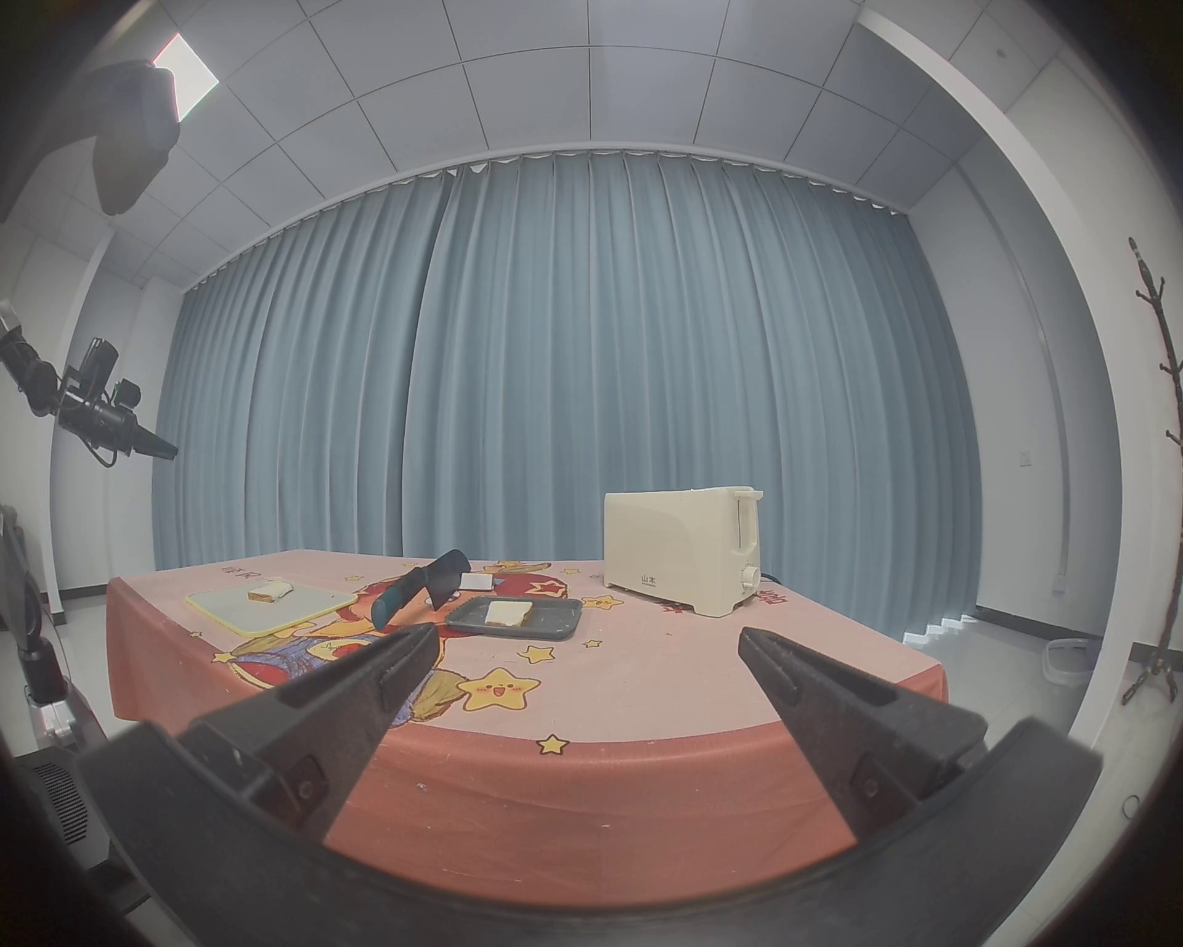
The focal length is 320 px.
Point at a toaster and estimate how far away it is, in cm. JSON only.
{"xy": [686, 548], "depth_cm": 39.7}
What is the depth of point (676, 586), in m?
0.41
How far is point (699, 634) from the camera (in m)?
0.32
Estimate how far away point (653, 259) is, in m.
1.32
